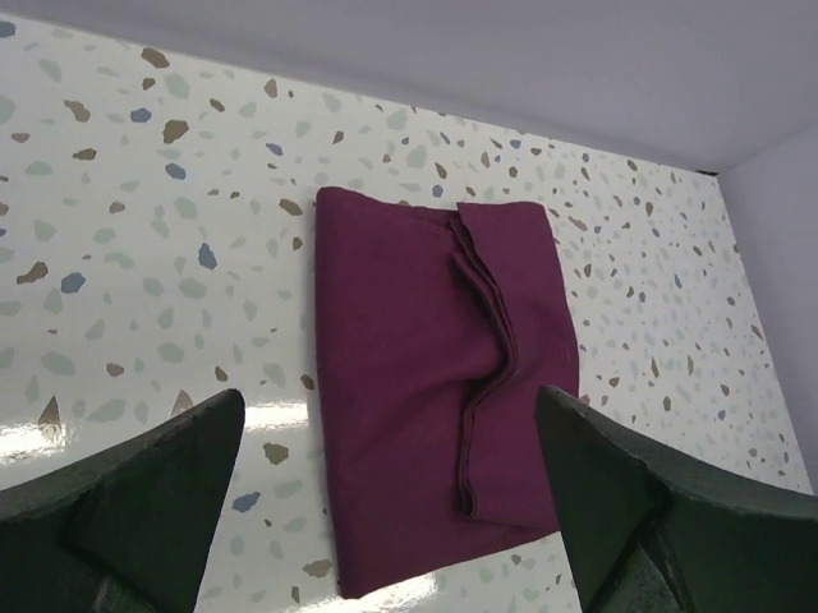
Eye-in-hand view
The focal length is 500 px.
Input: Determine if the cloth at column 444, row 326 is positioned left of the end effector.
Output: No
Input: The cloth at column 444, row 326 — how far ahead of the fingertips along the approach axis in mm? Tell me briefly.
Output: Roughly 191 mm.
